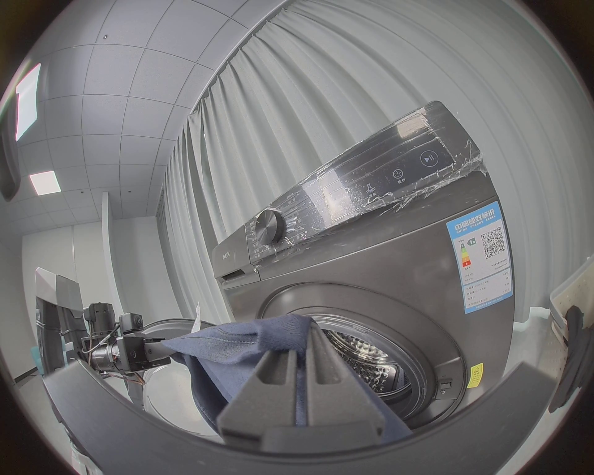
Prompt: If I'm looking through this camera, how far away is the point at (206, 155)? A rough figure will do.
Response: 1.5 m

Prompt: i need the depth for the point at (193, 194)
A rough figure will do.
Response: 1.4 m

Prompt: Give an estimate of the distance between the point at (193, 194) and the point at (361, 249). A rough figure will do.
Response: 1.7 m

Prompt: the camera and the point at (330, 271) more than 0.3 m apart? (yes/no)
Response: No

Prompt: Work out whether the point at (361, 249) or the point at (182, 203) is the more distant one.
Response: The point at (182, 203)

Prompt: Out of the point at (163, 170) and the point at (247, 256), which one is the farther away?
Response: The point at (163, 170)

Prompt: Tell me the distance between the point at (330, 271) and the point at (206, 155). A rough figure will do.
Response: 1.9 m

